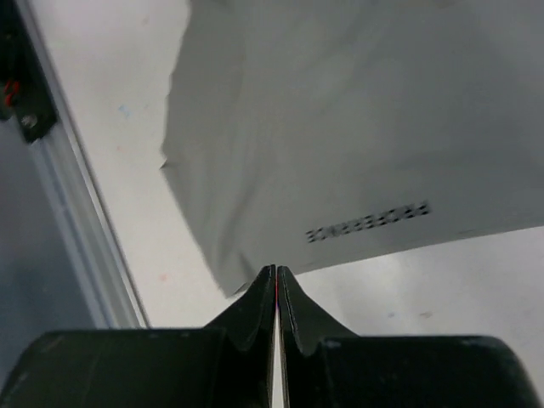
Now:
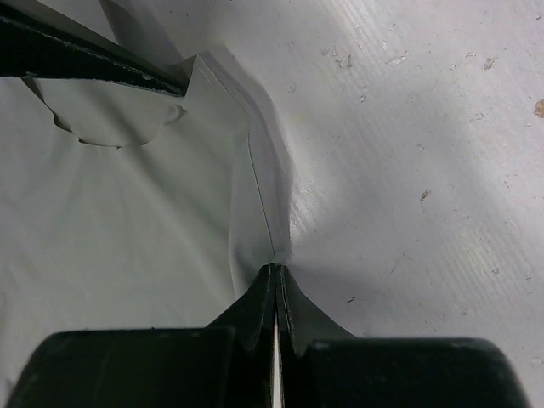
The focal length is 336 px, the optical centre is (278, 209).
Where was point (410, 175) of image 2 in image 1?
out of view
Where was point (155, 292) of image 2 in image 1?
[435, 165]
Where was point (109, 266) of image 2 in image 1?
[384, 138]
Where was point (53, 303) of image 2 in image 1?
[306, 178]
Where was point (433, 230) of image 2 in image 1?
out of view
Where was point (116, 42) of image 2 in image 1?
out of view
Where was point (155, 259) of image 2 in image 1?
[445, 129]
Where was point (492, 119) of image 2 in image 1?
out of view
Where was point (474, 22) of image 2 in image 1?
out of view
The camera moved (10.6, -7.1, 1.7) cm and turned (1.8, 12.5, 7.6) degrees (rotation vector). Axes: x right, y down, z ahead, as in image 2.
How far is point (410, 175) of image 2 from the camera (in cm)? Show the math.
Match in image 1: out of view, so can't triangulate
Depth by eye ≈ 12.9 cm
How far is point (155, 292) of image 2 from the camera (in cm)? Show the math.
Match in image 1: (435, 165)
Lens distortion: small
Without the rotation = (435, 165) rotated by (-1.8, -12.5, -7.6) degrees = (347, 164)
Disparity in x = 347 - 155 = 192 px
Pixels from centre = 347 - 278 = 69 px
Depth = (focal length * move right - pixels from centre * move ahead) / disparity = (336 * 10.6 - 69 * 1.7) / 192 = (3561.6 - 117.3) / 192 = 3444.3 / 192 = 17.9 cm
